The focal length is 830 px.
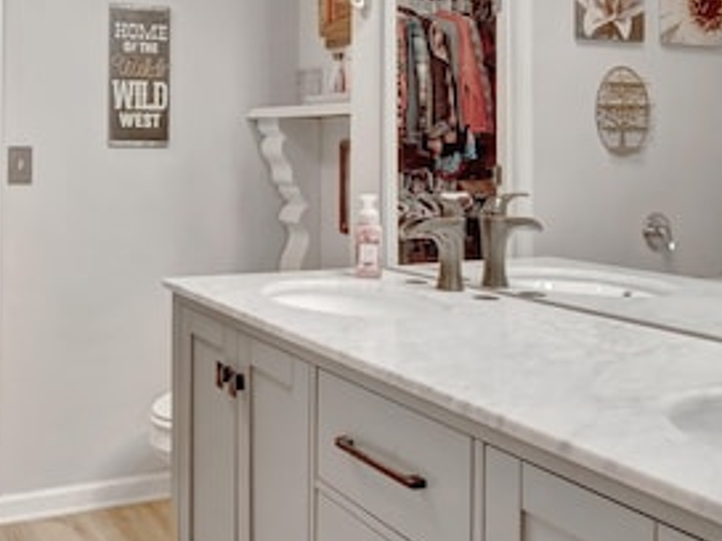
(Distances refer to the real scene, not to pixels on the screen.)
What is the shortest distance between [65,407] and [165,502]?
1.66 feet

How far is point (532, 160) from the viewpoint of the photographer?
1900mm

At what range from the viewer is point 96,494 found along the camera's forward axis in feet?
9.26

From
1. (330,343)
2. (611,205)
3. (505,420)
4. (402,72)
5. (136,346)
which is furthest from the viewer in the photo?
(136,346)

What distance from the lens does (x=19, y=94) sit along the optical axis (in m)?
2.50

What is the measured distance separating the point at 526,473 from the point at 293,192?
2.08 m

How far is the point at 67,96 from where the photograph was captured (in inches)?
102

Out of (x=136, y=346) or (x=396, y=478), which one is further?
(x=136, y=346)

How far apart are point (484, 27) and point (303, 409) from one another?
998mm

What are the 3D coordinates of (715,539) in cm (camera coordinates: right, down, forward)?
(30, 23, 86)

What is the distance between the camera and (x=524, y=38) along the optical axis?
186cm

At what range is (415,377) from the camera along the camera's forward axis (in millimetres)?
1183

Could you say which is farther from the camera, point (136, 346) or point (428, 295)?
point (136, 346)

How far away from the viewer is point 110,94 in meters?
2.68

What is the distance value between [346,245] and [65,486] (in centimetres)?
126

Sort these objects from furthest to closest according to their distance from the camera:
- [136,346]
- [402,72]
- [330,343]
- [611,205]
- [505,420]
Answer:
1. [136,346]
2. [402,72]
3. [611,205]
4. [330,343]
5. [505,420]

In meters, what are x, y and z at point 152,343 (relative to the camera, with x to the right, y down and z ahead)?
(-0.74, 0.26, 2.90)

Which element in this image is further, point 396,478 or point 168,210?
point 168,210

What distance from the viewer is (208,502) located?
5.82 feet

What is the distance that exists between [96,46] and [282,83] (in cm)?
73

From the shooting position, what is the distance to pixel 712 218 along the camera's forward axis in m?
1.60

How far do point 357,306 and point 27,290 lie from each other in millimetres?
1310

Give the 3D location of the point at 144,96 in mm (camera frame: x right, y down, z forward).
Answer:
(-741, -596, 2749)
